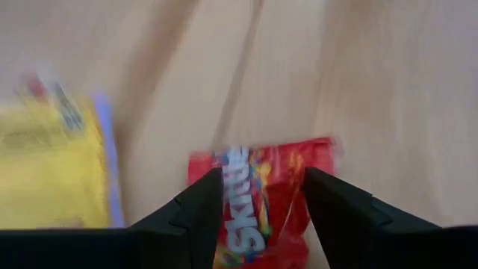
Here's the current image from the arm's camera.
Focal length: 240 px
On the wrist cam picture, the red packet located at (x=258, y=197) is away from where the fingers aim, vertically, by 0.004 m down.
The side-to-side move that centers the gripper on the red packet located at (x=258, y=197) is 0.003 m left.
